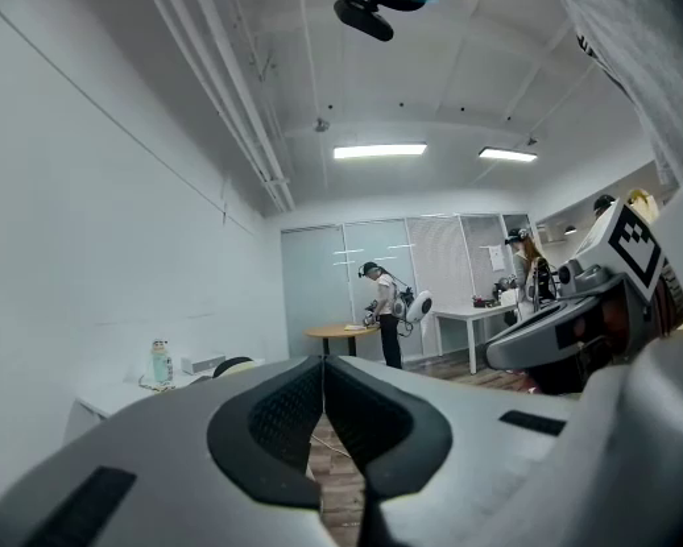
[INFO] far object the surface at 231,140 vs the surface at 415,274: surface at 415,274
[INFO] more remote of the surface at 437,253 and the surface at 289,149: surface at 437,253
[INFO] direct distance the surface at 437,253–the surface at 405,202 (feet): 3.5
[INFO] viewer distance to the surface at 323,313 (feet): 10.4
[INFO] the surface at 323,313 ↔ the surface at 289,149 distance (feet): 9.1
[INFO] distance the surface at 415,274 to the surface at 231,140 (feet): 11.4
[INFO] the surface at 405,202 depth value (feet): 11.3
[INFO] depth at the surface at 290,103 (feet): 7.2
